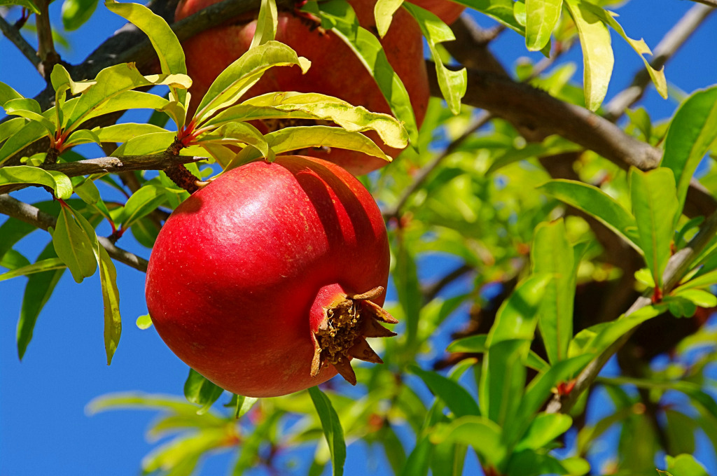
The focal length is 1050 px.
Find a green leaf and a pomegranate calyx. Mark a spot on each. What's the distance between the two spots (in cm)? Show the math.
Green leaf: at (318, 113), depth ≈ 36.8 cm
Pomegranate calyx: at (349, 332), depth ≈ 38.2 cm
Gap in the image plane ≈ 7.9 cm
Depth gap = 38.2 - 36.8 = 1.4 cm
Total distance = sqrt(gap in the image plane^2 + depth gap^2) = sqrt(7.9^2 + 1.4^2) = 8.0 cm
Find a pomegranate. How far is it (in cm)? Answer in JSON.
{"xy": [272, 276], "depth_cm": 35.5}
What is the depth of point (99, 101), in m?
0.37
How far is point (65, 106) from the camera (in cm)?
37.6
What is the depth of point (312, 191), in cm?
36.7
